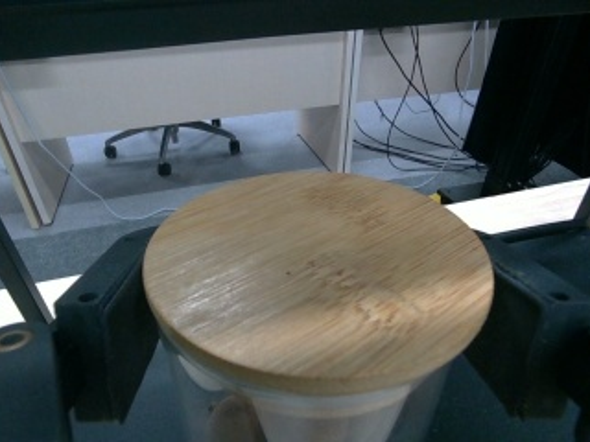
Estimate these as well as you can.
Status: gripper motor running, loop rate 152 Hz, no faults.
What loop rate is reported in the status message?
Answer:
152 Hz
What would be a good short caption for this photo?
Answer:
Gripper holding a wooden-lidded jar
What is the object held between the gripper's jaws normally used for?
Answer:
It is normally used for storing food or other small items.
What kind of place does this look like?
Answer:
An office or lab
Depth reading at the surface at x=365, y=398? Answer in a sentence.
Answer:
The distance from the camera to the surface at x=365, y=398 is 5.3 cm.
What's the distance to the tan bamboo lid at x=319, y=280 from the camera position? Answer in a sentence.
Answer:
The z-distance from the camera to the tan bamboo lid at x=319, y=280 is 6.3 cm.
